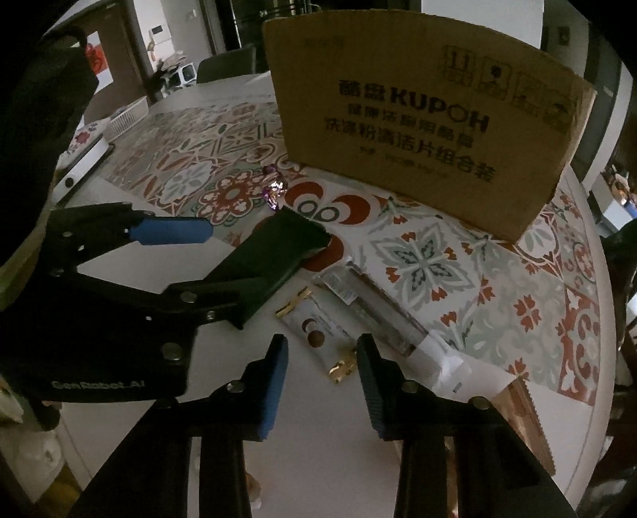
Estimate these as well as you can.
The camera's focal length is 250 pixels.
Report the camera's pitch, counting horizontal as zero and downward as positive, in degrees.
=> 55°
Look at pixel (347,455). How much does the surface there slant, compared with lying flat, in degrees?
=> 0°
